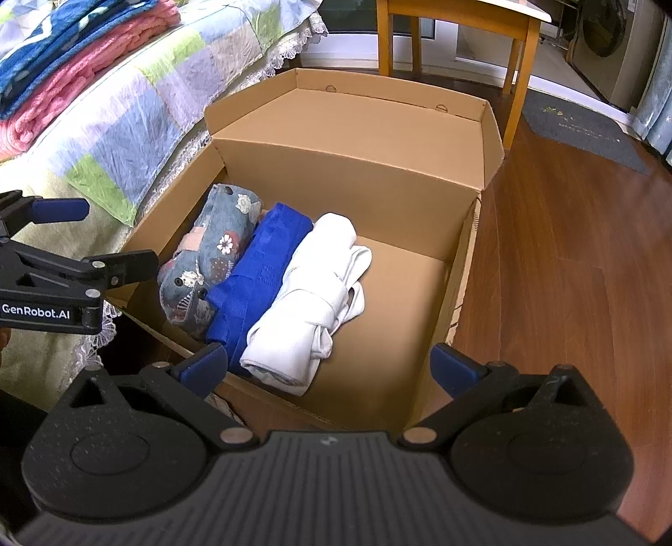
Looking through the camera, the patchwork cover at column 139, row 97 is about 0.326 meters away.
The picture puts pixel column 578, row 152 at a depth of 0.699 meters.
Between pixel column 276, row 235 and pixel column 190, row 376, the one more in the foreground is pixel column 190, row 376.
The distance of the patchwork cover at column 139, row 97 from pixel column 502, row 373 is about 0.514 meters.
